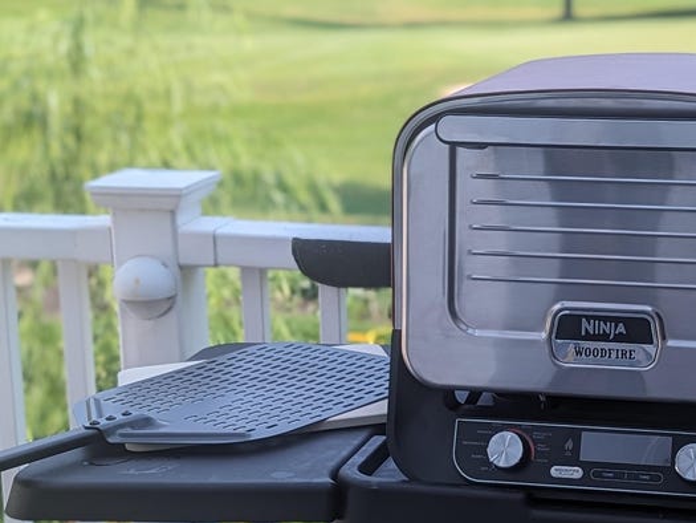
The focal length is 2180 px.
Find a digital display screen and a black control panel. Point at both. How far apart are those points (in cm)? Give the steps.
Digital display screen: at (625, 448), depth: about 200.2 cm
Black control panel: at (605, 457), depth: about 200.4 cm
Offset across the image: about 2.0 cm
Depth offset = 200.4 - 200.2 = 0.2 cm
Distance = sqrt(offset across the image^2 + depth offset^2) = sqrt(2.0^2 + 0.2^2) = 2.0 cm
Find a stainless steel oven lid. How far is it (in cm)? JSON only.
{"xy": [621, 247], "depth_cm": 194.4}
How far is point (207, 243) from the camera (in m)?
2.90
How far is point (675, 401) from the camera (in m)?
1.97
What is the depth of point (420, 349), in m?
2.00
